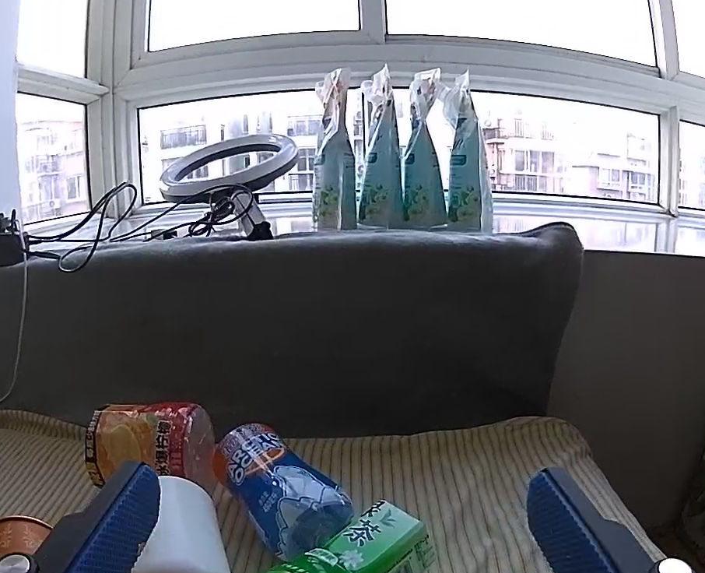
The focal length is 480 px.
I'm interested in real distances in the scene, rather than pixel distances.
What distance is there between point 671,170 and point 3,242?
156.3 centimetres

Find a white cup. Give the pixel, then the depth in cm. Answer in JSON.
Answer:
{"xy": [180, 571], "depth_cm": 20.8}

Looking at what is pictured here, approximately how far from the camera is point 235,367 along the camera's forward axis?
48.5 centimetres

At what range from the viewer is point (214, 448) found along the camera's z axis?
39.4cm

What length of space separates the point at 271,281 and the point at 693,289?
495mm

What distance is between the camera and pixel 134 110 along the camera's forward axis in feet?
3.796

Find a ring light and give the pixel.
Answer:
(226, 166)

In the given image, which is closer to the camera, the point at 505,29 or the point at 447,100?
the point at 447,100

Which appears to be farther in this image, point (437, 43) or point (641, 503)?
point (437, 43)

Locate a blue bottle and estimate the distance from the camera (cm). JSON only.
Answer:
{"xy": [285, 493], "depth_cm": 28.4}

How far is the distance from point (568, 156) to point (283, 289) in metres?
1.060

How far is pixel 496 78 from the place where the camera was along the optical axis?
3.696ft

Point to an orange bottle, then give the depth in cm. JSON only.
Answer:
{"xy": [152, 439], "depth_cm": 33.1}

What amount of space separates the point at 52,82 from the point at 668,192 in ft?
5.373

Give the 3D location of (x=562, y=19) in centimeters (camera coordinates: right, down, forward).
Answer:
(59.6, -77.5, 112.4)

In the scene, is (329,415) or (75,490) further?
(329,415)

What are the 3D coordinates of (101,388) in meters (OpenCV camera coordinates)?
(-0.286, 0.110, 0.483)

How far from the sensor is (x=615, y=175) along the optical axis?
1.217m

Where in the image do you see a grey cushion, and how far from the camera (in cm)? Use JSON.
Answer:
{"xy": [257, 327], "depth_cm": 47.9}

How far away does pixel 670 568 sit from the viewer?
0.196 ft

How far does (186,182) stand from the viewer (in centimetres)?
71.4

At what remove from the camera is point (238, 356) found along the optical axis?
0.484 m
